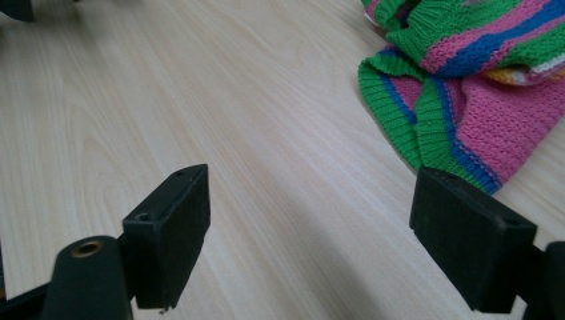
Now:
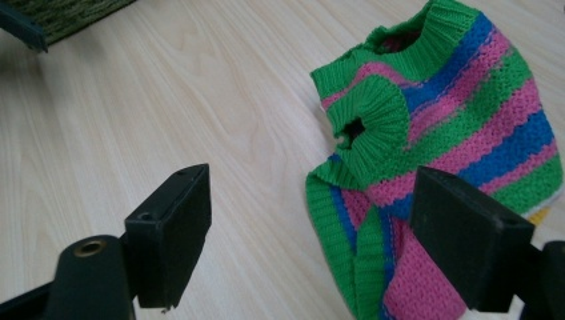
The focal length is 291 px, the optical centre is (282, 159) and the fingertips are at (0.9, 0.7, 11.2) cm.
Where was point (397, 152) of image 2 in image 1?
[457, 9]
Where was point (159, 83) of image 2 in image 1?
[200, 16]
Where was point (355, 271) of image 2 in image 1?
[417, 135]
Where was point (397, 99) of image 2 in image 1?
out of view
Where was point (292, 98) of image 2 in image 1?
[332, 19]
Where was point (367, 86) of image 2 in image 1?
out of view
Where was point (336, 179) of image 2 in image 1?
[387, 67]
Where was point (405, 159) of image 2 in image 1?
[464, 15]
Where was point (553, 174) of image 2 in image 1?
out of view
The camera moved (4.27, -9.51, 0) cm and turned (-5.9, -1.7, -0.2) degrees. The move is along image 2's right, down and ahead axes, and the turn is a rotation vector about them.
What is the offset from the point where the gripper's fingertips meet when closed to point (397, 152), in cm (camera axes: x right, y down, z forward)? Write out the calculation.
Match in image 1: (457, 9)
Lens distortion: small
Corrected for the turn = (457, 9) rotated by (5.9, 1.7, 0.2) degrees = (481, -34)
Shift in y = -34 - 152 = -186 px
Pixels from centre = -34 - 159 = -193 px
Depth = (focal length * move down - pixels from centre * move ahead) / shift = (291 * (-9.51) - (-193) * 0) / (-186) = (-2767.41 - 0) / (-186) = -2767.41 / (-186) = 14.9 cm
Right of the camera = (x - centre x) * depth / focal length = (397 - 282) * 14.9 / 291 = 5.9 cm
Down from the camera = (y - centre y) * depth / focal length = (152 - 159) * 14.9 / 291 = -0.4 cm
Offset = (right, down, depth) - fingertips = (5.9, -0.4, 14.9) - (0.9, 0.7, 11.2) = (5.0, -1.1, 3.7) cm
Would closing now pinch that exact spot? no
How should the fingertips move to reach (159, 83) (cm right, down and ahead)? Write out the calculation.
Match in image 1: (200, 16)
Lens distortion: small
Corrected for the turn = (200, 16) rotated by (5.9, 1.7, 0.2) degrees = (205, -22)
Shift in y = -22 - 83 = -105 px
Pixels from centre = -22 - 159 = -181 px
Depth = (focal length * move down - pixels from centre * move ahead) / shift = (291 * (-9.51) - (-181) * 0) / (-105) = (-2767.41 - 0) / (-105) = -2767.41 / (-105) = 26.4 cm
Right of the camera = (x - centre x) * depth / focal length = (159 - 282) * 26.4 / 291 = -11.2 cm
Down from the camera = (y - centre y) * depth / focal length = (83 - 159) * 26.4 / 291 = -6.9 cm
Offset = (right, down, depth) - fingertips = (-11.2, -6.9, 26.4) - (0.9, 0.7, 11.2) = (-12.1, -7.6, 15.2) cm
Would closing now pinch that exact spot? no
